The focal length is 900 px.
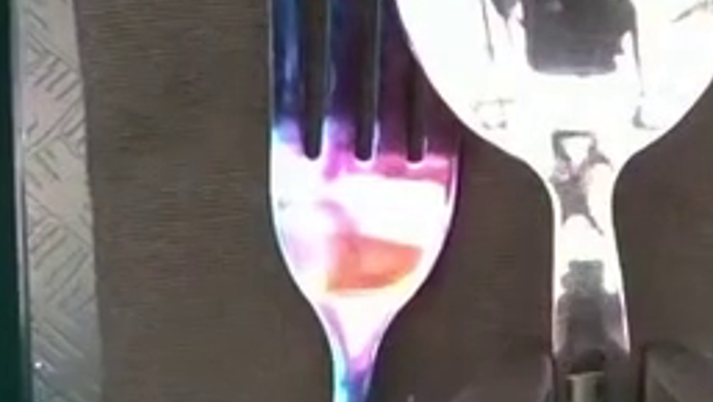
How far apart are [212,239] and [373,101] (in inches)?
1.14

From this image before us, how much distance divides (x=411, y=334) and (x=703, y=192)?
0.045 meters

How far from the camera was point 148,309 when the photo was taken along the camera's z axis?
128 millimetres

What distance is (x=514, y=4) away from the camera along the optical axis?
3.99 inches

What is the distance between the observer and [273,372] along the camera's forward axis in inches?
4.95

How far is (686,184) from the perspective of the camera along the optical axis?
120 millimetres

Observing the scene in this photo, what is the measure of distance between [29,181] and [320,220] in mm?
40

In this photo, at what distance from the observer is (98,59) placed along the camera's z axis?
13.0 cm

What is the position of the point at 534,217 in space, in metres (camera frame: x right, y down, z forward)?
(0.025, 0.002, 0.121)

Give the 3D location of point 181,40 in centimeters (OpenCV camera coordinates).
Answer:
(-2.3, -2.2, 12.9)

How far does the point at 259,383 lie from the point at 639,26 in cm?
6.9

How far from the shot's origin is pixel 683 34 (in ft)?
0.326

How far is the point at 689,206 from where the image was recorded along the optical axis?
0.120 meters

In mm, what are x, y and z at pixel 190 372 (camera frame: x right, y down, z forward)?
(-22, 23, 127)

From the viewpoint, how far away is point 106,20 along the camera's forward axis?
0.130 meters

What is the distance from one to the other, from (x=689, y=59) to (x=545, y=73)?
1.7 cm

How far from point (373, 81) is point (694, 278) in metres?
0.052

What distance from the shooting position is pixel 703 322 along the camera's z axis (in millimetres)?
118
